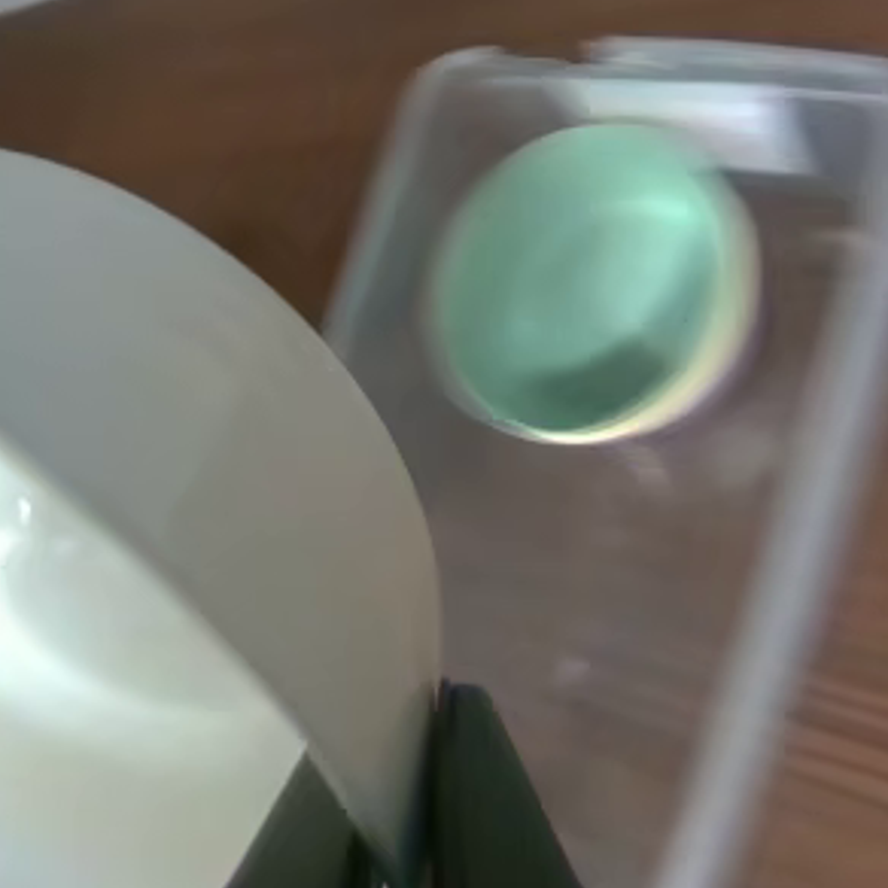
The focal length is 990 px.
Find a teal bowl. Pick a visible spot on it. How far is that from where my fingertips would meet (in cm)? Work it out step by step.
Where the fingertips would meet: at (384, 742), depth ≈ 9.5 cm
Teal bowl: at (594, 278), depth ≈ 37.7 cm
Ahead = object depth − fingertip depth = 37.7 − 9.5 = 28.2 cm
Right of the fingertips ≈ 8.0 cm
Down from the fingertips ≈ -7.4 cm
Total distance = √(ahead² + right² + down²) = √(28.2² + 8.0² + (-7.4)²) = 30.2 cm
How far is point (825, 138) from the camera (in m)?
0.329
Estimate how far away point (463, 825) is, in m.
0.067
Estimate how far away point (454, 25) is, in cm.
52.7
